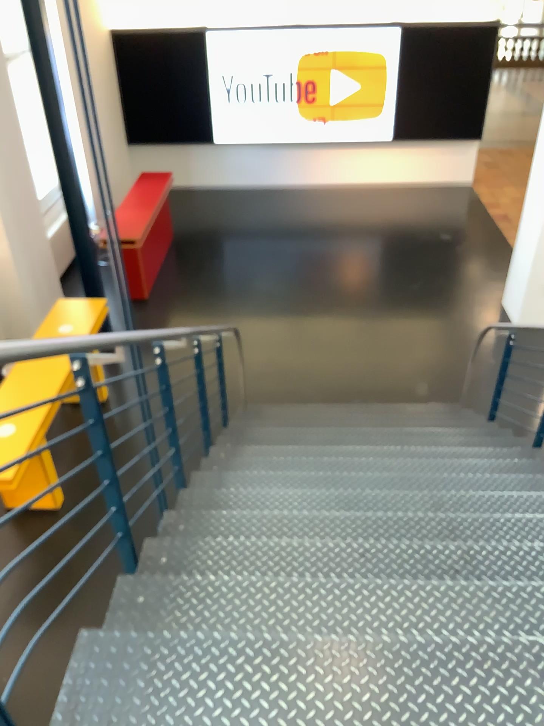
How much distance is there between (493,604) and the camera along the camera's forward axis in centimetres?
181

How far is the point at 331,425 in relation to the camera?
465 cm

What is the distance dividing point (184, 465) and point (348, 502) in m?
1.08

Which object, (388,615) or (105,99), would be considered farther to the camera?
(105,99)

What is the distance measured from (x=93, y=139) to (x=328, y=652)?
1.77m

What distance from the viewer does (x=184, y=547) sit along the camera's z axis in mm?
2299

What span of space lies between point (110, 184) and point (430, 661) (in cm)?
181

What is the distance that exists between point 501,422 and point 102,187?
3.65 m

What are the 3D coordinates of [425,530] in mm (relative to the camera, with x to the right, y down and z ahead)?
(611, 693, 2426)

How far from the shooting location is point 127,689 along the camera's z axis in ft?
4.87

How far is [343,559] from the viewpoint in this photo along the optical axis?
217 centimetres

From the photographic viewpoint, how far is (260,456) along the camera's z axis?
3.82 m

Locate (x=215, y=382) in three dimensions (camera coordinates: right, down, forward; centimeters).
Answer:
(-39, 20, 433)

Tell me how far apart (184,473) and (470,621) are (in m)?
1.96

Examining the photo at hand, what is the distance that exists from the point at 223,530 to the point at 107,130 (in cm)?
157

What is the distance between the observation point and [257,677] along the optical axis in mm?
1496

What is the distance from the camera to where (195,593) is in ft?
6.31

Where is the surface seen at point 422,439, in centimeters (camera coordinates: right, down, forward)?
(104, 58, 420)

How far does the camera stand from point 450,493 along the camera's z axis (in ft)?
9.53
